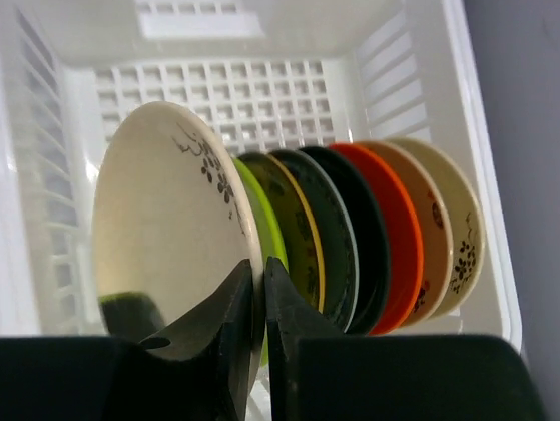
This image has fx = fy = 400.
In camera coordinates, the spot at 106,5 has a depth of 27.5 cm.
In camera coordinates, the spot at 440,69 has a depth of 29.6 cm.
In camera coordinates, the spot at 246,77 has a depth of 37.4 cm.
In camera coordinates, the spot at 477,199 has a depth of 28.2 cm.
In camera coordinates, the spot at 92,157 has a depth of 32.3 cm.
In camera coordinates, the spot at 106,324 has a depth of 21.8 cm.
